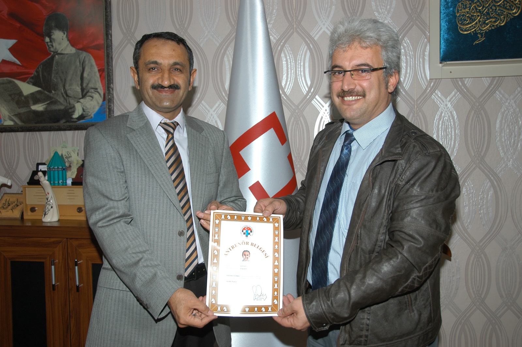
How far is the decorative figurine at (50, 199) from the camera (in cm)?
213.1
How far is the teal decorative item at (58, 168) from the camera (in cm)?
225.1
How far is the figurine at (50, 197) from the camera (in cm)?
213.1
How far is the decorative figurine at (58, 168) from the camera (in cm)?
225.1
